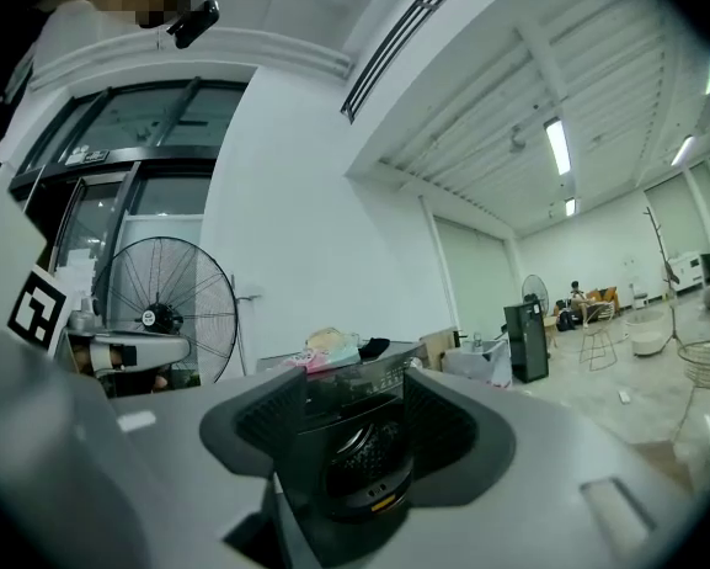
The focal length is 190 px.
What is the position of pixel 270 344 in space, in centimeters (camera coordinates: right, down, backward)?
(-52.4, 37.2, -106.5)

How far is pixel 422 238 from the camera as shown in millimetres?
2023

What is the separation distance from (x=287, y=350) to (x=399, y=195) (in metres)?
1.956

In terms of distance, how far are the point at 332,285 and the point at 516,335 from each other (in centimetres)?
248.5

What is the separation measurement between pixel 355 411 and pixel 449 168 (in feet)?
8.627

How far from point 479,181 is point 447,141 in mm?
1072

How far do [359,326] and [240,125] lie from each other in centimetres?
212.0

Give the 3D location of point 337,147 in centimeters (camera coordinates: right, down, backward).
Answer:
(-18.3, -148.2, -172.8)

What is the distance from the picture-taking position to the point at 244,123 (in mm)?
1252

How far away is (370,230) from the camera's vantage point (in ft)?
5.443

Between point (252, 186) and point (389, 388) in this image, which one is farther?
point (252, 186)

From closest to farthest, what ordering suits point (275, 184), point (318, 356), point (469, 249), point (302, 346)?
point (318, 356), point (302, 346), point (275, 184), point (469, 249)

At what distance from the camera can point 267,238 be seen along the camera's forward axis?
119.2 centimetres

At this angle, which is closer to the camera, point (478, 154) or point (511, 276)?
point (478, 154)

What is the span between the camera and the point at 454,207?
2.584 meters

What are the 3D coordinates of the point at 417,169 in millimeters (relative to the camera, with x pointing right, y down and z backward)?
(764, -1390, -1974)

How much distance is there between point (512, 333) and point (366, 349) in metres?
2.536

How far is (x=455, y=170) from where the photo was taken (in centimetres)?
200.1

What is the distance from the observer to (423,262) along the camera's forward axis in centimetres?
192.8

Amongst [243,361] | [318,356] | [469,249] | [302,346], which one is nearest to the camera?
[318,356]

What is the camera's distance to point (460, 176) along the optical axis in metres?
2.125

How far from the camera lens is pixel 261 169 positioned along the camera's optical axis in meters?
1.264

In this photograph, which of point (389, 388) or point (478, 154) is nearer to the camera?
point (389, 388)
